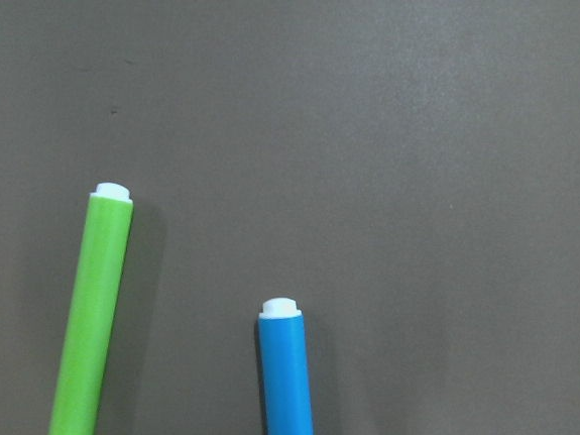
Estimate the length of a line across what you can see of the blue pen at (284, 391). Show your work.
True size ~ 1.6 cm
Endpoints: (264, 393), (309, 390)
Size in the image = sqrt((309 - 264)**2 + (393 - 390)**2) = 45 px
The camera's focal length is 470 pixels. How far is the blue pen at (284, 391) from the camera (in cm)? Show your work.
Depth = focal length * true size / size in the image = 470 * 1.6 / 45 = 16.7 cm
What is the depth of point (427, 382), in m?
0.168
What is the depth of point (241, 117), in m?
0.179
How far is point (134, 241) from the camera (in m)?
0.177
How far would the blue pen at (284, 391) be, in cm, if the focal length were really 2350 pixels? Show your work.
Depth = focal length * true size / size in the image = 2350 * 1.6 / 45 = 83.6 cm
